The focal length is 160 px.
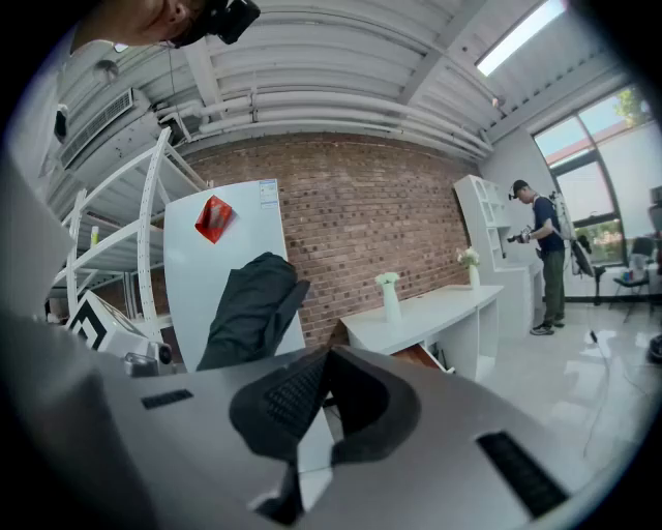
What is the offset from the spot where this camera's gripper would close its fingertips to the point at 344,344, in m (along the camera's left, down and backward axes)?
(-0.110, 0.563, -1.091)

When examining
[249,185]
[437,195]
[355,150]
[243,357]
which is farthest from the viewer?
[437,195]

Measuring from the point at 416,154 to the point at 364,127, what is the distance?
74.2cm

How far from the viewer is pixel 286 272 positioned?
14.9 cm

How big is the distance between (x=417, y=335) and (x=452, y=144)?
2.626m

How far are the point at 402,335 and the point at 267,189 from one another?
0.889 m

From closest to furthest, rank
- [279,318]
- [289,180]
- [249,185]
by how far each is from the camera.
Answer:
1. [279,318]
2. [249,185]
3. [289,180]

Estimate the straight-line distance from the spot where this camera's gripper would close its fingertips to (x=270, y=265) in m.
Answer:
0.084

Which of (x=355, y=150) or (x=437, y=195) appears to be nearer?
(x=355, y=150)

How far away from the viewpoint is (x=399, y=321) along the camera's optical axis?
2.866 feet

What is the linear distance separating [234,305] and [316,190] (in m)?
1.335

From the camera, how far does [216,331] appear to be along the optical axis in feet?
0.355

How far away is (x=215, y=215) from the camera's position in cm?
50.6

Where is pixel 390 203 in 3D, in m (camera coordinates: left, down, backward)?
(-0.565, -0.631, -1.403)

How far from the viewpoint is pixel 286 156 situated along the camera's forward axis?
1224mm

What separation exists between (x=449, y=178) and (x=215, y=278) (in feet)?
8.712

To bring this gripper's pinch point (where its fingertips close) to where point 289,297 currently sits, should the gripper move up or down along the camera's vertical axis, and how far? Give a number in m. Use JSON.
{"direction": "up", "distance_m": 0.027}

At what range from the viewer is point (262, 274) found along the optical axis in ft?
0.449

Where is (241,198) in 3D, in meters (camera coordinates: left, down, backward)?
(0.360, -0.279, -0.541)

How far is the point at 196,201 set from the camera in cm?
49.4

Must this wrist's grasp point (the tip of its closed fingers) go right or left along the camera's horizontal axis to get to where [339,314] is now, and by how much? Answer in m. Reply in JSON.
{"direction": "right", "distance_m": 0.067}

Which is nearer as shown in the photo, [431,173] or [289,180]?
[289,180]

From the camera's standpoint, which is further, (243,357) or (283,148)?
(283,148)

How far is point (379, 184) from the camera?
139.7 centimetres

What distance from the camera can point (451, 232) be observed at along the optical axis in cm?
156.3

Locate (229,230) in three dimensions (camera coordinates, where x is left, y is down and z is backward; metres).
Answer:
(0.391, -0.144, -0.523)

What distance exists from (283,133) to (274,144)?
0.599 feet
